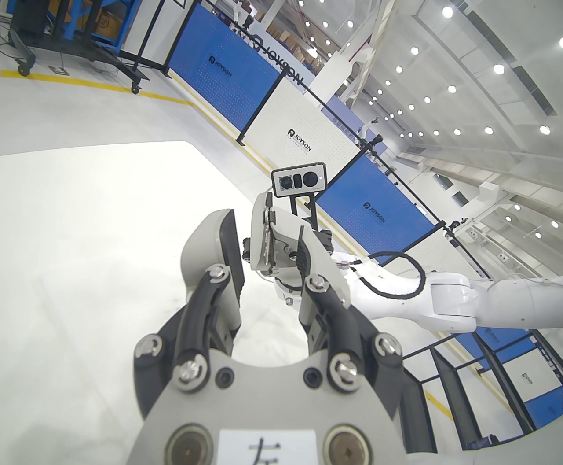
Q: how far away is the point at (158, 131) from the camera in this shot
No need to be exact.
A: 6 ft
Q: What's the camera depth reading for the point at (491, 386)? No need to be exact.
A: 11 ft
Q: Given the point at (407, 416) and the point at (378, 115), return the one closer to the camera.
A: The point at (407, 416)
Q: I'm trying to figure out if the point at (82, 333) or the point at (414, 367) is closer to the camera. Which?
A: The point at (82, 333)
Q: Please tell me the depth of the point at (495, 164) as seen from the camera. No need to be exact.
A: 15 ft
